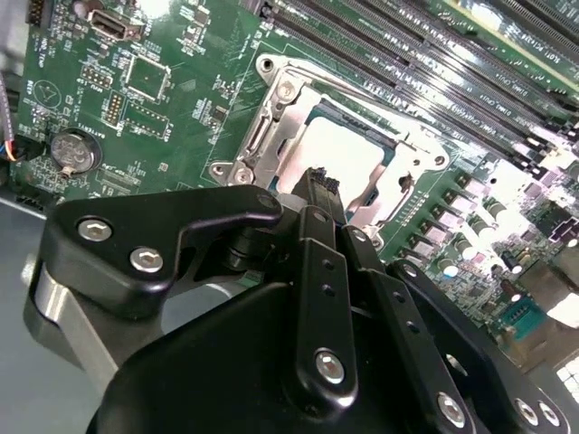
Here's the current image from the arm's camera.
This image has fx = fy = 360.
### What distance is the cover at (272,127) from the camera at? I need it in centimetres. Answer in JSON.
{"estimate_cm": 16.3}

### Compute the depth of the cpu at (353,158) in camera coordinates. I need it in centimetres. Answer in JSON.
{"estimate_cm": 16.6}

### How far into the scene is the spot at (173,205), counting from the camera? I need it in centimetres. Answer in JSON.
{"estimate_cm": 9.3}

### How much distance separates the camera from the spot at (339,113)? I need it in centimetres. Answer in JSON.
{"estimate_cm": 16.2}

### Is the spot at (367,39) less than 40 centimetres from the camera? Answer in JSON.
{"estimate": true}

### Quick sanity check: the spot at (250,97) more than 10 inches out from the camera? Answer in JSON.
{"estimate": false}

